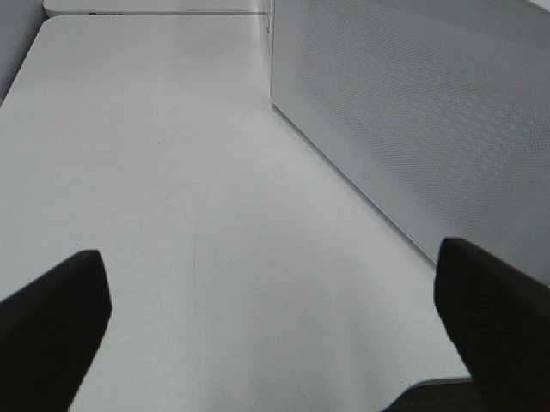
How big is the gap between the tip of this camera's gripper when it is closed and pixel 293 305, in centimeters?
26.7

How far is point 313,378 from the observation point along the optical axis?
13.36 inches

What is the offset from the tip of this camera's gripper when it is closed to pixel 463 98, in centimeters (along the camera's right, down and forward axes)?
(13.0, -9.3, 17.1)

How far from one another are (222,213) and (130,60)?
0.30 metres

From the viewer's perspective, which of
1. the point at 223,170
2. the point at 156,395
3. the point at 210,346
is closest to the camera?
the point at 156,395

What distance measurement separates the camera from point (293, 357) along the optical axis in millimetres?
349

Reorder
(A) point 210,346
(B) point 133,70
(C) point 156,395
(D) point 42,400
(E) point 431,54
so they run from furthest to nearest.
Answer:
(B) point 133,70 → (A) point 210,346 → (C) point 156,395 → (E) point 431,54 → (D) point 42,400

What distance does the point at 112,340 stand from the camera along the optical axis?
0.35m

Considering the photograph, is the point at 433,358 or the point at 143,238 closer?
the point at 433,358

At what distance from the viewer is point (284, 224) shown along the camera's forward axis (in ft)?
1.42

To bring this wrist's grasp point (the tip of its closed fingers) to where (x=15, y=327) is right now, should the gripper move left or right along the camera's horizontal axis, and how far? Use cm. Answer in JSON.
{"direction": "left", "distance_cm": 4.9}

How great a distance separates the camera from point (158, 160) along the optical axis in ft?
1.58

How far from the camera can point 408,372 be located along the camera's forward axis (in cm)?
34.5

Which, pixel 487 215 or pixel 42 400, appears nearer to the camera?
pixel 42 400

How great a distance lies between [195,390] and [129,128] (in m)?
0.32

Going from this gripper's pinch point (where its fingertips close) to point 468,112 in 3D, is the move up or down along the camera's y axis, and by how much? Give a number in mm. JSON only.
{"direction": "up", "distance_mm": 83}

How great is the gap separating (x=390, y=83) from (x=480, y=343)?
0.28 meters

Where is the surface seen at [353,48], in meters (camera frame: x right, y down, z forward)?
(0.069, -0.120, 0.369)

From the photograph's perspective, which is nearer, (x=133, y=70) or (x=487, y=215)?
(x=487, y=215)

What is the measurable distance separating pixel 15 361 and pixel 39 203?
40.7cm

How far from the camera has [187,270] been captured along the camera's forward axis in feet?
1.30

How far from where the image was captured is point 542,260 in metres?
0.29

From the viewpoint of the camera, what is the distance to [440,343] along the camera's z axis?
1.183 feet

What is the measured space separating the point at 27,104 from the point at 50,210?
7.21 inches

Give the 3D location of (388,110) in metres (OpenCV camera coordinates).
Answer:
(0.098, -0.066, 0.363)

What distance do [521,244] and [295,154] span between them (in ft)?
0.84

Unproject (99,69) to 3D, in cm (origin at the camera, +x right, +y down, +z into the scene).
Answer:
(-23.9, -16.1, 58.7)
